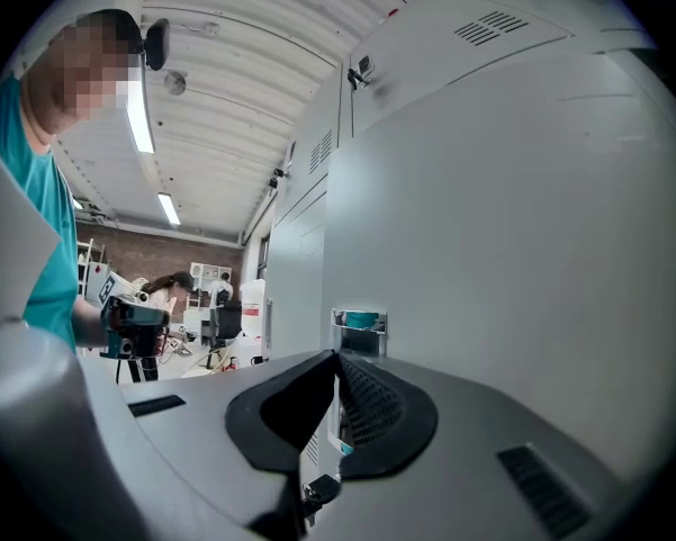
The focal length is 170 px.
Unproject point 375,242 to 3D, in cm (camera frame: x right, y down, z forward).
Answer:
(3.0, -2.3, 13.3)

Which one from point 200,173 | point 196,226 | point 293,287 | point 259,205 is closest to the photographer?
point 293,287

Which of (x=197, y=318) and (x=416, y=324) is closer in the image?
(x=416, y=324)

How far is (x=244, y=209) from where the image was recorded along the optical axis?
303.2 centimetres

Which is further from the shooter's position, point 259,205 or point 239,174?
point 259,205

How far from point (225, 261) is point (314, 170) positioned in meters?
4.61

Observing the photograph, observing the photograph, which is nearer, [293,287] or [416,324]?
[416,324]

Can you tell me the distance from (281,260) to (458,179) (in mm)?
300

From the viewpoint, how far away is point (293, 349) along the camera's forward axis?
9.24 inches

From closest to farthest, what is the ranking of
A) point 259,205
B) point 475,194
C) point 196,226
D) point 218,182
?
point 475,194, point 218,182, point 259,205, point 196,226

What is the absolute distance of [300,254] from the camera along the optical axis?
0.25 meters

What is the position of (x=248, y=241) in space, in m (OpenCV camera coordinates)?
(-2.303, -0.745, 4.022)

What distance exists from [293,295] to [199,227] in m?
4.73

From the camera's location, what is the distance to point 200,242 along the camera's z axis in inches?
140.48

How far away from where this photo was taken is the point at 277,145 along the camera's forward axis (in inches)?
63.98

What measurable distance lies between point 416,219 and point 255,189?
298.4 centimetres

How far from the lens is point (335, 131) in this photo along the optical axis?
0.22 m

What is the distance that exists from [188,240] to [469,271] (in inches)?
200.49

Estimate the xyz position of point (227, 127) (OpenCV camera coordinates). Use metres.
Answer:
(-1.157, -1.495, 1.270)

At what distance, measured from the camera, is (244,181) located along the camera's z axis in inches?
86.72

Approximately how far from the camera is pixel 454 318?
0.10 metres

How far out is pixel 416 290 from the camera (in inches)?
4.37
